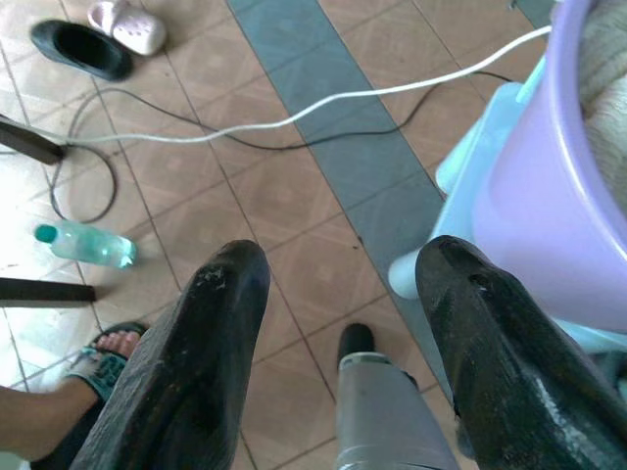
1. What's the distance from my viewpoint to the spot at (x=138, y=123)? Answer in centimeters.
91.6 cm
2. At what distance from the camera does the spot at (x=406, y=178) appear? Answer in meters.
0.812 m
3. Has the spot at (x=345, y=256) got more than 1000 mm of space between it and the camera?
no
